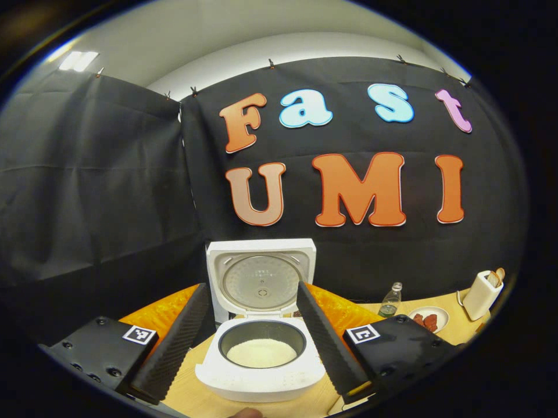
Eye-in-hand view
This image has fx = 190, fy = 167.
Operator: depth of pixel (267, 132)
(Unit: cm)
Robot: 79.8
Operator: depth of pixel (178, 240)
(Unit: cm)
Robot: 81.1
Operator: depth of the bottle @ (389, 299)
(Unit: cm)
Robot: 41.5
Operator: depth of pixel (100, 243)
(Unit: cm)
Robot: 40.4
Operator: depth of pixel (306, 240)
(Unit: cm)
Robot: 40.2
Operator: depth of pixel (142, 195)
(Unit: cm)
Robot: 64.4
